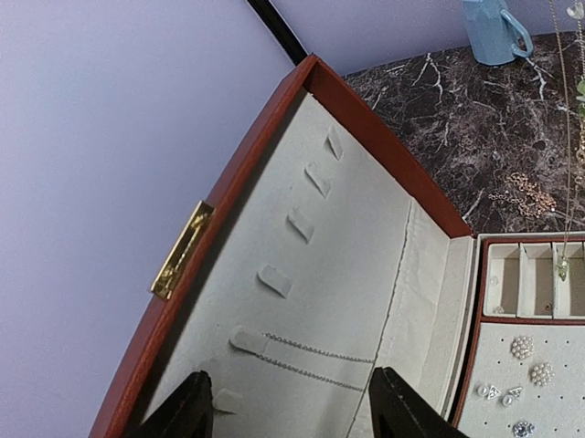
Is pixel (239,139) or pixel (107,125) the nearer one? pixel (107,125)
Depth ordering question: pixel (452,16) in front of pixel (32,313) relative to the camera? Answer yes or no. no
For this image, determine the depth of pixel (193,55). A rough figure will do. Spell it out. twenty inches
